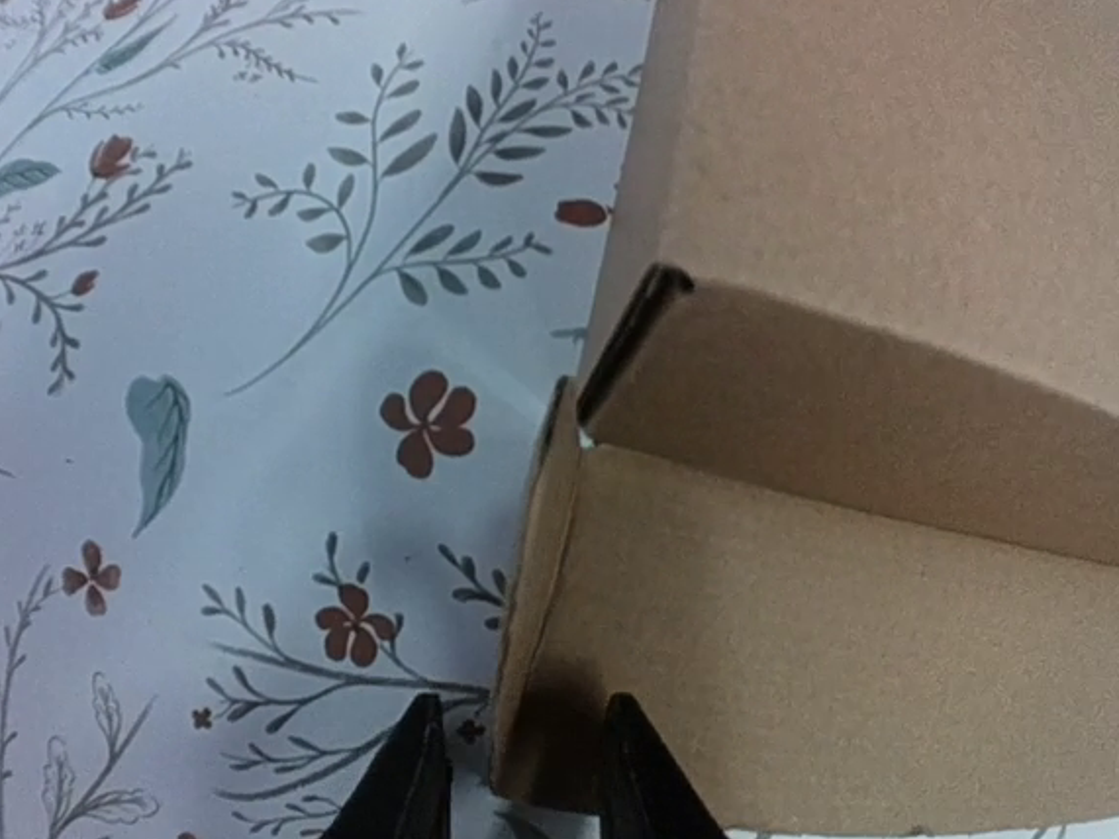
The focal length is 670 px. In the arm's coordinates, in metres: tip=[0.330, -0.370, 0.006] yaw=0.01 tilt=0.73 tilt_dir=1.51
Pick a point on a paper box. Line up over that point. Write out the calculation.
Paper box: pixel (849, 534)
Going straight down, the gripper lands at: (525, 723)
Error right in the picture ≈ 0.055 m
Error up in the picture ≈ 0.028 m
Picture right, in the arm's axes = (cos(yaw), sin(yaw)) = (cos(0.01), sin(0.01)) = (1.000, 0.010)
Picture up, in the arm's axes = (-sin(yaw), cos(yaw)) = (-0.010, 1.000)
Move = error right × picture right + error up × picture up = 0.055 × (1.000, 0.010) + 0.028 × (-0.010, 1.000) = (0.055, 0.029) m
New position = tip + move = (0.330, -0.370) + (0.055, 0.029) = (0.385, -0.341) m
Length of the move = √(0.055² + 0.029²) = 0.062 m
Lined up to begin with (within 0.02 m)? 0.062 ≥ 0.02, so no
